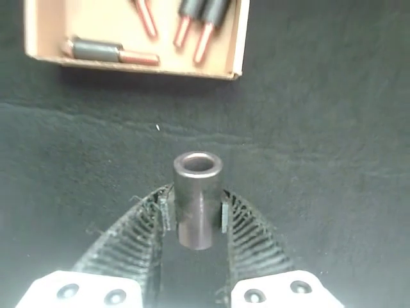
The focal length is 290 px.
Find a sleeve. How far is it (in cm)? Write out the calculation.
Position in the image: (199, 202)
Endpoints: (197, 151), (197, 250)
Size in pixels = 250 − 151 = 99 px
Real size ≈ 4.2 cm
Depth = focal length × real size / size in pixels = 290 × 4.2 / 99 = 12.3 cm
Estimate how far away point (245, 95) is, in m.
0.258
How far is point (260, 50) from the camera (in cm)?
25.2
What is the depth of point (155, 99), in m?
0.257
